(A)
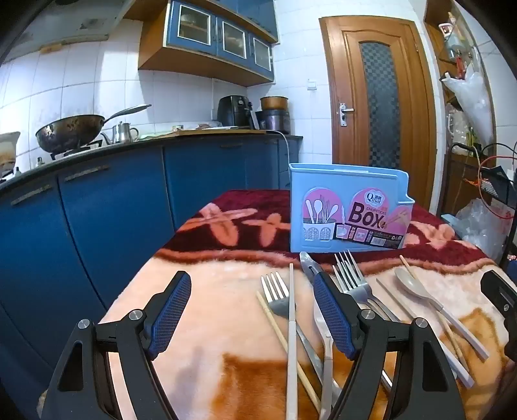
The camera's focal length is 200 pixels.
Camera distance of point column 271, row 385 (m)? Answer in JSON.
{"answer_m": 0.102}
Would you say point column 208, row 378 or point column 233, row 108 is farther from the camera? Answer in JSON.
{"answer": "point column 233, row 108"}
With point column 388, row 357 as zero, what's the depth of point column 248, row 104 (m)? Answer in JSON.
{"answer_m": 1.084}
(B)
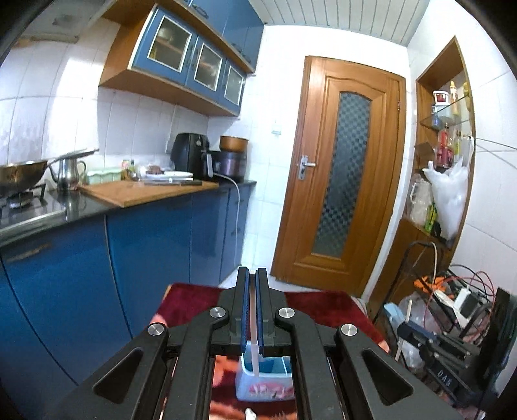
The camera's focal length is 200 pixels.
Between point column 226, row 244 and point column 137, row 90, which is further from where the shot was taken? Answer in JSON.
{"answer": "point column 226, row 244"}
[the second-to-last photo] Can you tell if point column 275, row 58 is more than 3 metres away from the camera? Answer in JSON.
{"answer": false}
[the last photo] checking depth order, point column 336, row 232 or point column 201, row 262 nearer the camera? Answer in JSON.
{"answer": "point column 201, row 262"}
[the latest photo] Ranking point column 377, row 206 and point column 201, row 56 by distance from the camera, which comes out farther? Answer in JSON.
{"answer": "point column 377, row 206"}
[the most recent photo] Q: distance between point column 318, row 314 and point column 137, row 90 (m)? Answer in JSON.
{"answer_m": 1.316}
